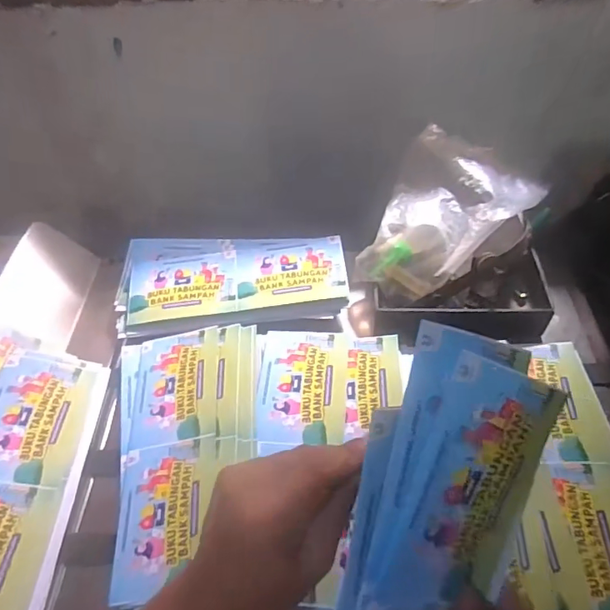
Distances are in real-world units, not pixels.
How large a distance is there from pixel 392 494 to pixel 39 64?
0.821 meters

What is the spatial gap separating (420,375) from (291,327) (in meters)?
0.380

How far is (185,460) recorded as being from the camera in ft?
1.778

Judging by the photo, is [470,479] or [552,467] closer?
[470,479]

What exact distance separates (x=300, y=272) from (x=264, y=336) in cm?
10.9

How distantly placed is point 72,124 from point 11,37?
148 mm

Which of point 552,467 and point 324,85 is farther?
point 324,85

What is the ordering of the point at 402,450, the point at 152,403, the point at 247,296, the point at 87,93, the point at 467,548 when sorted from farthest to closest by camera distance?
the point at 87,93 > the point at 247,296 > the point at 152,403 > the point at 467,548 > the point at 402,450

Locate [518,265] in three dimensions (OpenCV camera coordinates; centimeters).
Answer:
(30.2, -5.6, 69.2)

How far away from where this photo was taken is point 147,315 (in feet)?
2.226

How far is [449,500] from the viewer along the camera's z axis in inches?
11.81

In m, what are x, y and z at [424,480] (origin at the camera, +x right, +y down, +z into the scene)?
(0.071, 0.104, 0.290)

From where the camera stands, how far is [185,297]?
68.5cm

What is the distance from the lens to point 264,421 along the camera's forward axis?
1.856ft

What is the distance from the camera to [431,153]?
2.298 feet

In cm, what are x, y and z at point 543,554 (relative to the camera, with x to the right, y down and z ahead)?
(23.2, 24.3, 47.7)

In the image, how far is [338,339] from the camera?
25.10 inches

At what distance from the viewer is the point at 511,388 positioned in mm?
304

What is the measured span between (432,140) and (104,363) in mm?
565

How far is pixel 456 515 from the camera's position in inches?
11.99

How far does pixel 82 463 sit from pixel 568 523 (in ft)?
1.764

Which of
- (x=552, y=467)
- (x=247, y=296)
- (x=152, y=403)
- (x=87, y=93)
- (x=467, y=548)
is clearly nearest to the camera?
(x=467, y=548)

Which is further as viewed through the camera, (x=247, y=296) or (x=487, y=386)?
(x=247, y=296)
